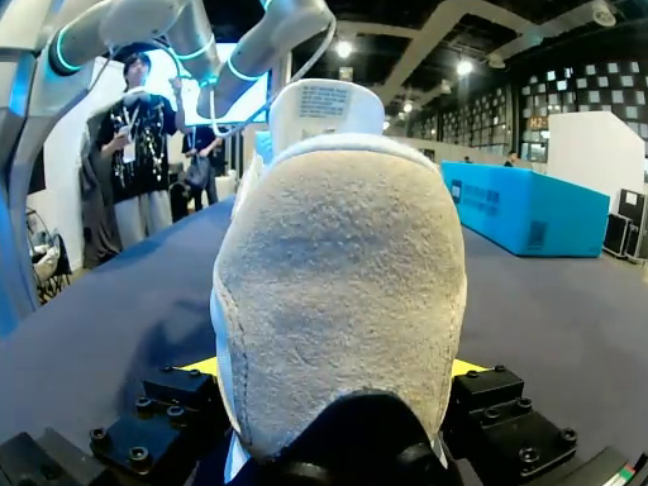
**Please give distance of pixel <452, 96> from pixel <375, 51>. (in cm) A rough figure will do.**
232 cm

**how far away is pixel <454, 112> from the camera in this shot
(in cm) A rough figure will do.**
567 cm

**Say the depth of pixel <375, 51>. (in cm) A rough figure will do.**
494 cm

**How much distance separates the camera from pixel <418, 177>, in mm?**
62 mm

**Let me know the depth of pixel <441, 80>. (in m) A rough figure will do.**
5.49 m

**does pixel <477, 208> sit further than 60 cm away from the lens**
no

